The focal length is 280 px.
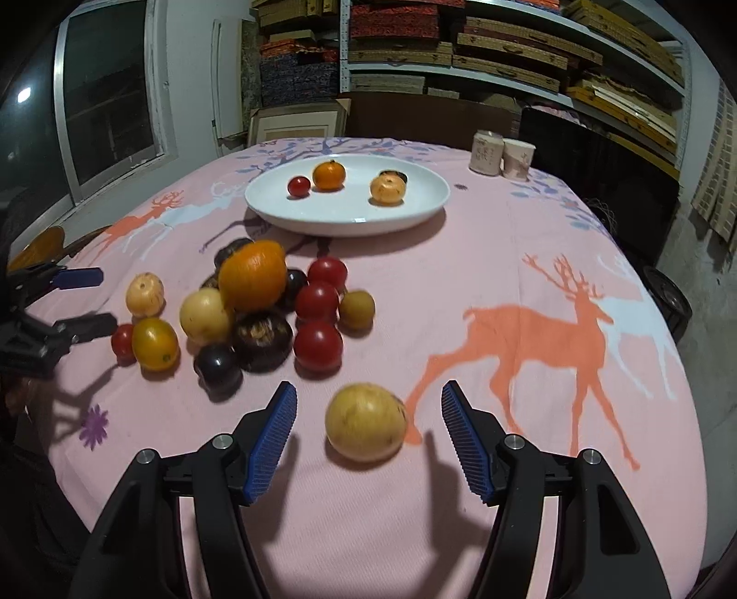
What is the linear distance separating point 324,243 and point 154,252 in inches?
8.74

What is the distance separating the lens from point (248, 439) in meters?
0.077

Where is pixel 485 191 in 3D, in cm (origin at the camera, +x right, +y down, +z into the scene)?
(19.5, -20.8, 42.1)

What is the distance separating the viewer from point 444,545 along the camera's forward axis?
0.320ft

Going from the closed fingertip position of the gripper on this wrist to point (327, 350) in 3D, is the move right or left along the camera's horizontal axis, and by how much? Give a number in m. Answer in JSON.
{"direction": "left", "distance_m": 0.026}

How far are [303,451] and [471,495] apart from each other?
91mm

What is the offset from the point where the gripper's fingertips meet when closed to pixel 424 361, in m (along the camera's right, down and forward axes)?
(0.033, -0.006, 0.049)

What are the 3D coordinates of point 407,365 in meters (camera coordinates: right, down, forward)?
(0.023, 0.032, 0.177)

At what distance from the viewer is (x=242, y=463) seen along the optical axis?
67mm

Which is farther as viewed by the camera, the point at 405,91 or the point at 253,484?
the point at 405,91

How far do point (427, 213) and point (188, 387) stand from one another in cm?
25.5

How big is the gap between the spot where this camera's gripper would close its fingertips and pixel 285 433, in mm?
45

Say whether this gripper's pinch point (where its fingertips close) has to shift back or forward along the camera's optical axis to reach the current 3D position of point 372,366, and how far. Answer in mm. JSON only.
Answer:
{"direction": "forward", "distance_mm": 47}

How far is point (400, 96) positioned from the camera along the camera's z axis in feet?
3.621

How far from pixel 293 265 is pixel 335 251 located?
0.043m

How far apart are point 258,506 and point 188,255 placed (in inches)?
10.70

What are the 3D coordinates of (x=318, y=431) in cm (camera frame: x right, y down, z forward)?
(-2.8, 6.3, 14.4)

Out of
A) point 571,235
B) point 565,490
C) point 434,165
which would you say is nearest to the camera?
point 565,490

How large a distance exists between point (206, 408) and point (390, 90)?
5.171ft

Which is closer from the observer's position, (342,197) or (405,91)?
(342,197)

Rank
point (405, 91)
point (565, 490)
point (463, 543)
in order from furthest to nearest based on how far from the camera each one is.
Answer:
point (405, 91), point (463, 543), point (565, 490)

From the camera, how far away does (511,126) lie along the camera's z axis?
101.1cm

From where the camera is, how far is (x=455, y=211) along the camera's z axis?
347 millimetres

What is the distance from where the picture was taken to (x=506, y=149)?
45.7 centimetres

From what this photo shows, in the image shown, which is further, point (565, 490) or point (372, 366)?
point (372, 366)

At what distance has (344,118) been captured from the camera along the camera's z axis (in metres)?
1.212

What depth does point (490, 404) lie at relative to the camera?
15.5 centimetres
